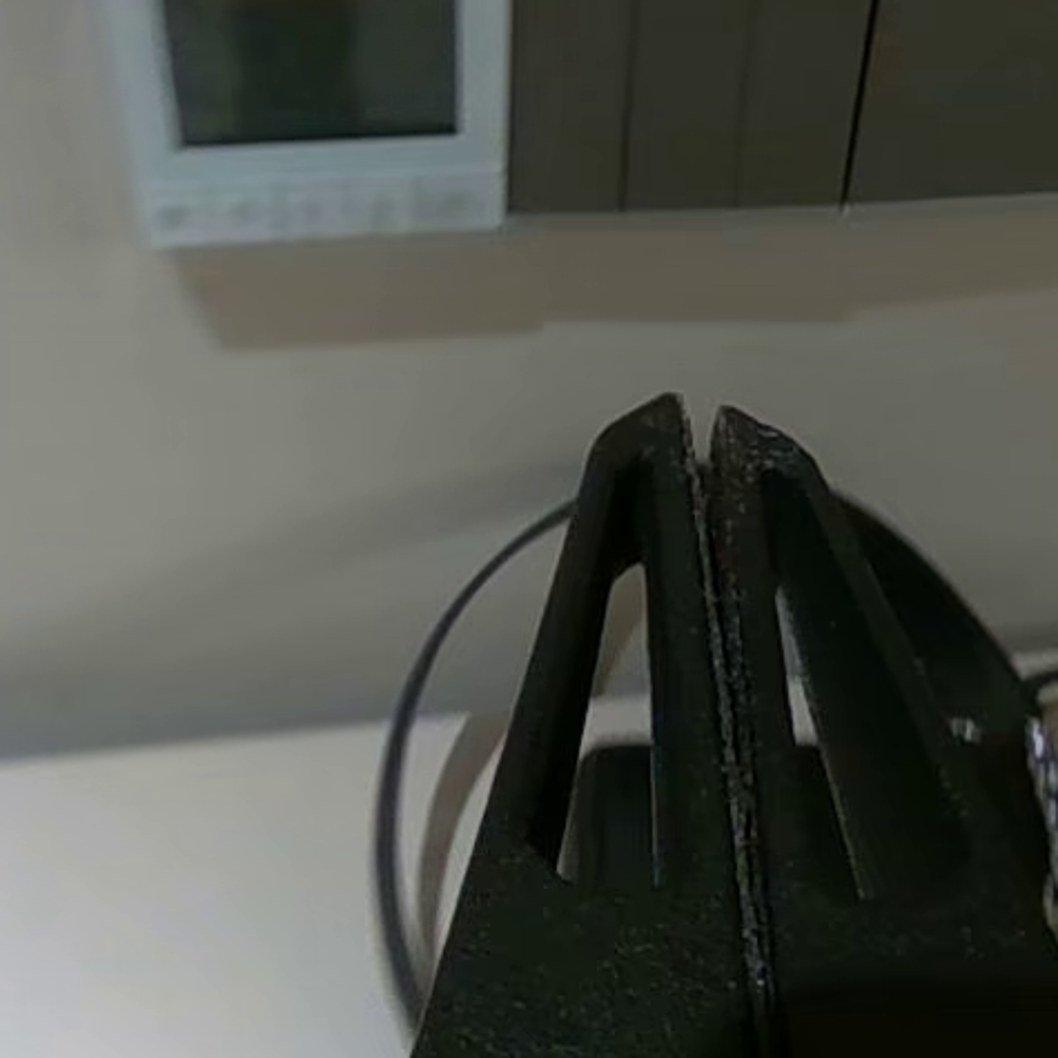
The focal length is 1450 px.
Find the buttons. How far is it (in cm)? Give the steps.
Position in the image: (315, 208)
Endpoints: (139, 219), (497, 199)
Size in pixels = √((497 − 139)² + (219 − 199)²) = 359 px
Real size ≈ 8.4 cm
Depth = focal length × real size / size in pixels = 1450 × 8.4 / 359 = 33.9 cm
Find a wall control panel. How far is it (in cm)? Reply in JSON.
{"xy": [299, 41], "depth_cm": 31.8}
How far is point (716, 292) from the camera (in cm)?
40.3
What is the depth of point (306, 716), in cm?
49.3
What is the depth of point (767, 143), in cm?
35.5
